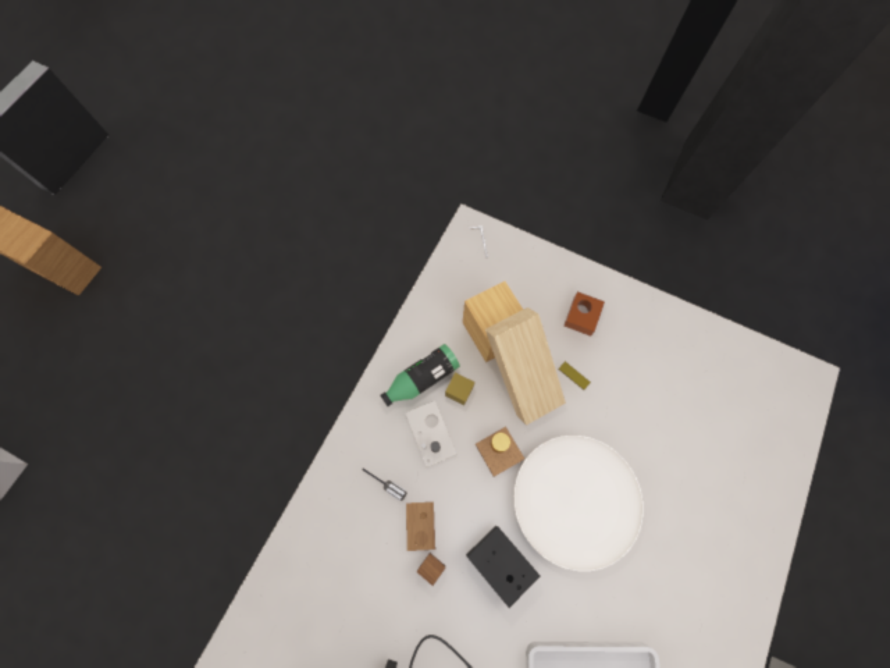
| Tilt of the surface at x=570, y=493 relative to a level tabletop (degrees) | 0 |
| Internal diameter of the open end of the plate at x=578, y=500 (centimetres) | 24.4 |
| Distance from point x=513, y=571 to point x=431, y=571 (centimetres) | 14.9 |
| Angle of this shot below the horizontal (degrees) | 71 |
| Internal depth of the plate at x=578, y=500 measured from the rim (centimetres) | 2.9 |
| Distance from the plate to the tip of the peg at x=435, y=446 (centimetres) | 3.4 |
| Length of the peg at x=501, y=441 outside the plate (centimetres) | 3.9 |
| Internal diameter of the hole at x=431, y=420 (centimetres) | 2.8 |
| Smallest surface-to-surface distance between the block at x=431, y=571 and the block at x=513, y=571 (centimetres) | 4.2 |
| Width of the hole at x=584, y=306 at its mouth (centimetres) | 3.2 |
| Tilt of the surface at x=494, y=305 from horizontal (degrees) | 0 |
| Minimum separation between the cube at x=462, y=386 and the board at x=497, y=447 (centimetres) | 8.0 |
